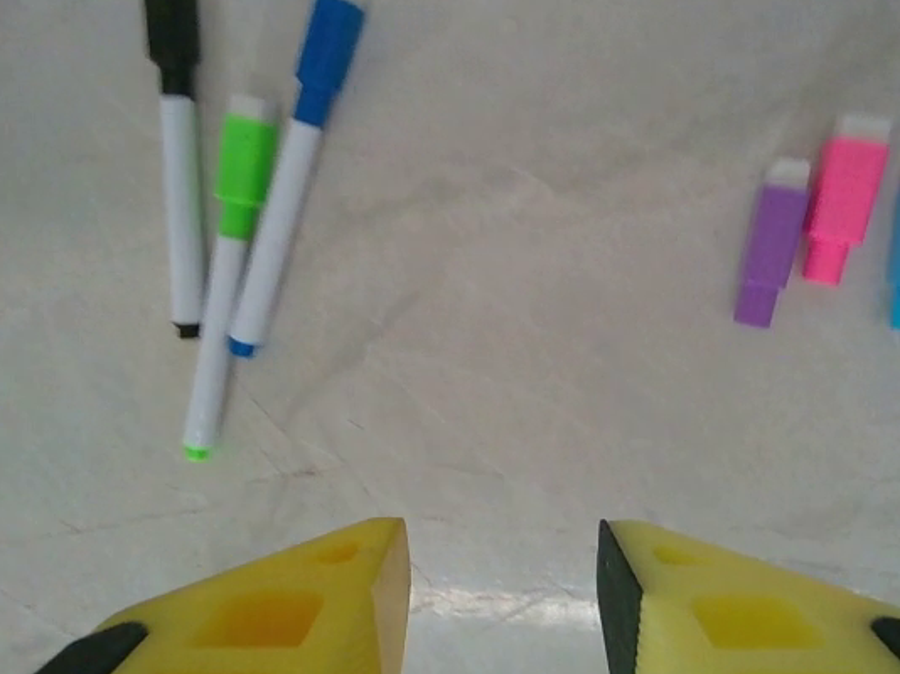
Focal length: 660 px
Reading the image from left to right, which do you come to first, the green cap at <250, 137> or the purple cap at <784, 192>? the green cap
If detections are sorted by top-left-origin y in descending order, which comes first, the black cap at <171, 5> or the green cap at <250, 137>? the green cap
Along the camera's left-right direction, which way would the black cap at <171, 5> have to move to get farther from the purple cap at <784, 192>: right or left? left
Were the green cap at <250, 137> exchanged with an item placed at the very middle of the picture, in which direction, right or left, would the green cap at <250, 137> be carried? right
